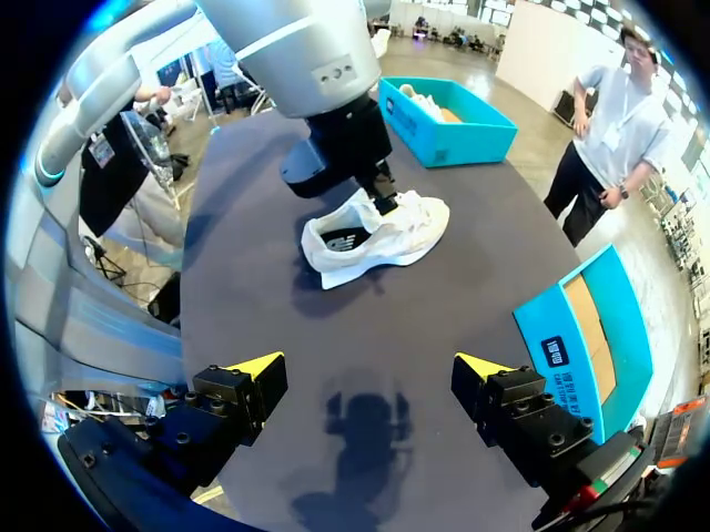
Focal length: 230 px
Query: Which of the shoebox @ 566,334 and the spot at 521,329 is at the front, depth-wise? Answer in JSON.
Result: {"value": "shoebox @ 566,334"}
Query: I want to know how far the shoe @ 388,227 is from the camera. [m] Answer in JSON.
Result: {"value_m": 0.341}
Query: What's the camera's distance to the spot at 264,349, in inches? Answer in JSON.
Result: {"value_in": 13.9}
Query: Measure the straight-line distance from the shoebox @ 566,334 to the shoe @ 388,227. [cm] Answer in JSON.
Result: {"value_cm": 33.3}
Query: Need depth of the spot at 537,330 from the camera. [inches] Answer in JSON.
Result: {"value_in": 12.9}
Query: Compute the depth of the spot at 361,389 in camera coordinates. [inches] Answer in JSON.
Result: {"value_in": 13.1}
